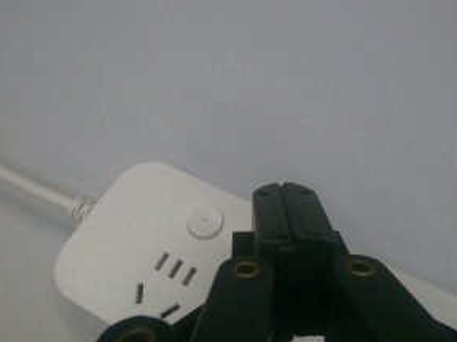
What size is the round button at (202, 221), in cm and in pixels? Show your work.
Real span ≈ 1.4 cm
Edges: (187, 221), (222, 221)
Span in the image = 222 - 187 = 35 px
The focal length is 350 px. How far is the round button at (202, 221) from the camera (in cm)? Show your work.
Distance from the camera = focal length × real span / span in the image = 350 × 1.4 / 35 = 14.0 cm
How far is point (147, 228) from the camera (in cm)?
14.1
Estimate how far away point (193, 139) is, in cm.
20.2
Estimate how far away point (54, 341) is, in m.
0.150
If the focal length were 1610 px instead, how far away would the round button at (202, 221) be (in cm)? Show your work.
Distance from the camera = focal length × real span / span in the image = 1610 × 1.4 / 35 = 64.4 cm
